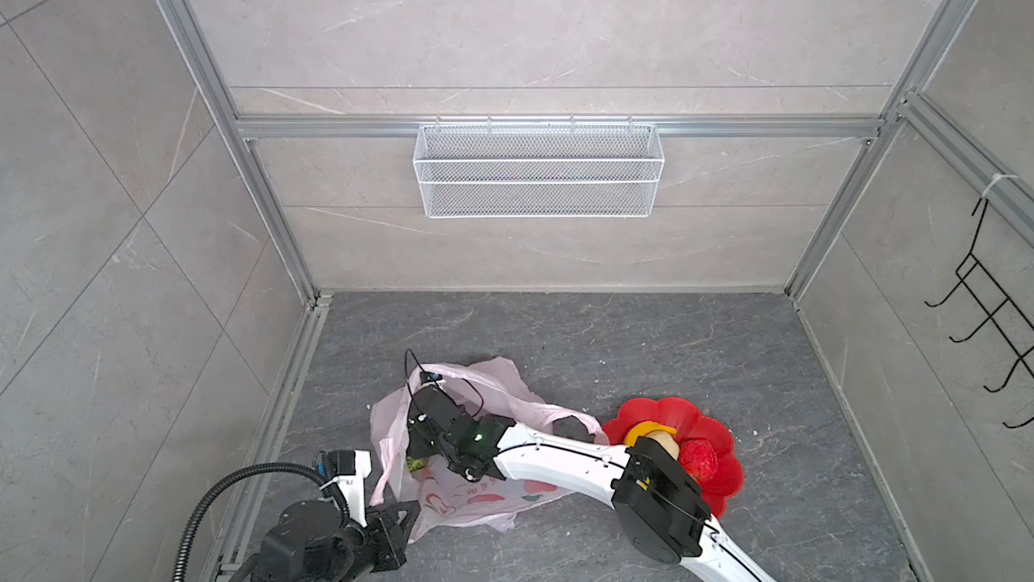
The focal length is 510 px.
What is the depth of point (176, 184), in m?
0.803
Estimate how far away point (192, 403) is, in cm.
84.3
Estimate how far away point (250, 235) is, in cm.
102.2
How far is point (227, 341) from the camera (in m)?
0.947
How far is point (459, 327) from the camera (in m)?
1.163
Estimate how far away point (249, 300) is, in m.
1.021
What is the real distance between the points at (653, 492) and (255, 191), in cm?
93.4
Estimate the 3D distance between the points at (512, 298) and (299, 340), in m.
0.515
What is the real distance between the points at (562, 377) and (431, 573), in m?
0.448
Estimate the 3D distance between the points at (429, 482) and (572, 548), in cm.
26.4
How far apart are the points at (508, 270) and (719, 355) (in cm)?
52.1
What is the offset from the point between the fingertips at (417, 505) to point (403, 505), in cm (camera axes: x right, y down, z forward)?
-1.1, -1.0, -2.9
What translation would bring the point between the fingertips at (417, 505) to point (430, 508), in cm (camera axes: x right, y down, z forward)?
0.5, 2.6, 6.6
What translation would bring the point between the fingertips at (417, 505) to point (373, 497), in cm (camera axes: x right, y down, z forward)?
-4.3, -2.7, -5.1
